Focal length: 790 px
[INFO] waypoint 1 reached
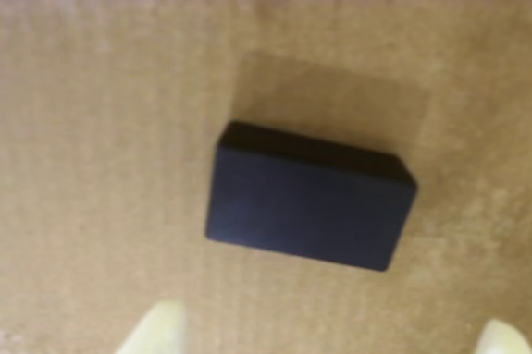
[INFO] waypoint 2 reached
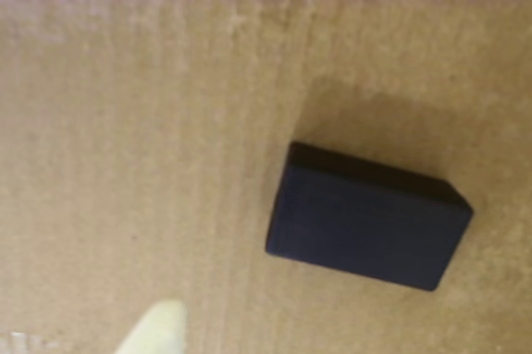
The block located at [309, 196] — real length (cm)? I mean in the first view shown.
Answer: It comes to about 3cm.
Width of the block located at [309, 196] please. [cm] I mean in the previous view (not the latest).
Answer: Roughly 2cm.
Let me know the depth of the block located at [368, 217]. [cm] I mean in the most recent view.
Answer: The depth is 14cm.
